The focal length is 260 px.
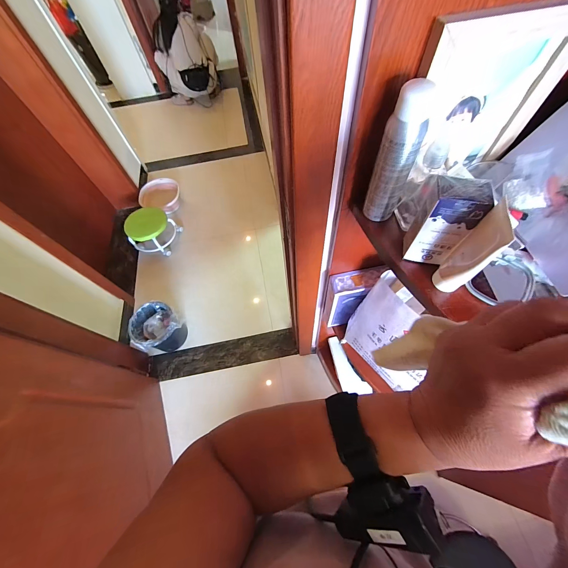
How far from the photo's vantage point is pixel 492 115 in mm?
319

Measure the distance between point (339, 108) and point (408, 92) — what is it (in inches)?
2.83

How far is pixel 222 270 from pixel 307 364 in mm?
794

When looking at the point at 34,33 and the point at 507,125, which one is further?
the point at 34,33

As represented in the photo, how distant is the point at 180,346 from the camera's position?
135.9cm

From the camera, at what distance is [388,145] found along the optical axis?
0.29 m

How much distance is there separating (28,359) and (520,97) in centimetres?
110.3

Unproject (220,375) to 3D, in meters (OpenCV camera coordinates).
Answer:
(-0.319, 0.459, 1.302)

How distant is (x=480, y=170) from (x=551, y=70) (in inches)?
4.75

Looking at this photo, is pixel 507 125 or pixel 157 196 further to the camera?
pixel 157 196

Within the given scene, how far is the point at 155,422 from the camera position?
3.634ft

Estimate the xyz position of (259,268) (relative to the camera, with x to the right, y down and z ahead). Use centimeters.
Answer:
(-15.1, -9.8, 162.3)

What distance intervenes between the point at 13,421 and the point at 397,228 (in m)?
0.90

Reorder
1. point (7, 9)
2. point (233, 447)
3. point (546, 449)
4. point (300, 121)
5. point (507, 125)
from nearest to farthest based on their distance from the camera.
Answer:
point (546, 449) < point (233, 447) < point (300, 121) < point (507, 125) < point (7, 9)

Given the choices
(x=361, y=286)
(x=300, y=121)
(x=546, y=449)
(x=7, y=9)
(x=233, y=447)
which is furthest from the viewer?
(x=7, y=9)

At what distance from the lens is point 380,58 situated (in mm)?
258

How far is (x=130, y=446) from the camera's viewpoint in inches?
34.79

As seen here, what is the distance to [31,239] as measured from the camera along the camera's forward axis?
101.4 cm

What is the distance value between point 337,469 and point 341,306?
56.8cm

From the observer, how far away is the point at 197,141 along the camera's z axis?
2256mm

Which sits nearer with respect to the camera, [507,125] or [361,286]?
[507,125]

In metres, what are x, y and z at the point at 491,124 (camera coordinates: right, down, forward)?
(0.265, -0.204, 0.331)

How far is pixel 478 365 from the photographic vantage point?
0.491 ft
